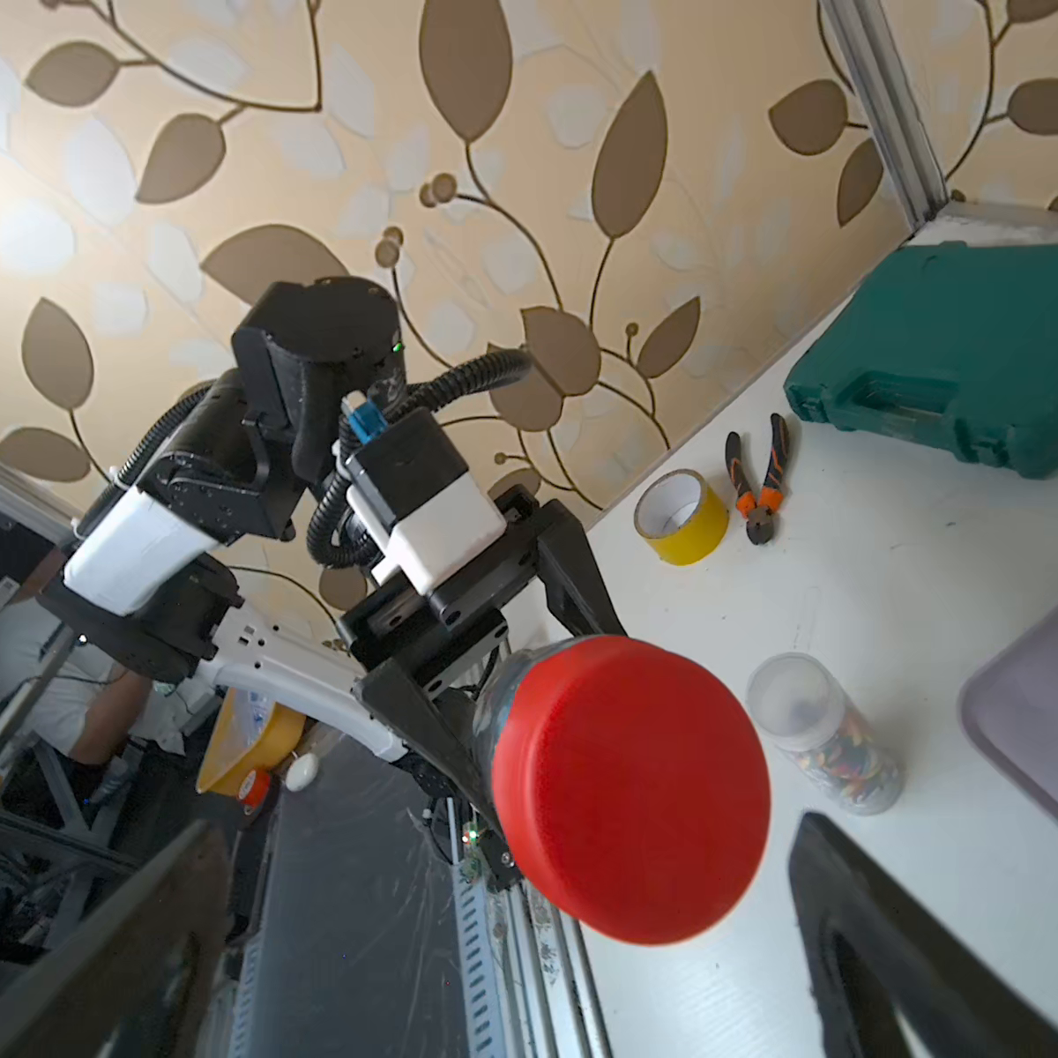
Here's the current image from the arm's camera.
**Length of the straight line joining the green case seen at (982,354) and the red lid seen at (629,769)? Use cm.**
I'd say 53.2 cm.

**What width must the gripper clear to close on the red lid seen at (629,769)? Use cm.**
The red lid seen at (629,769): about 6.5 cm.

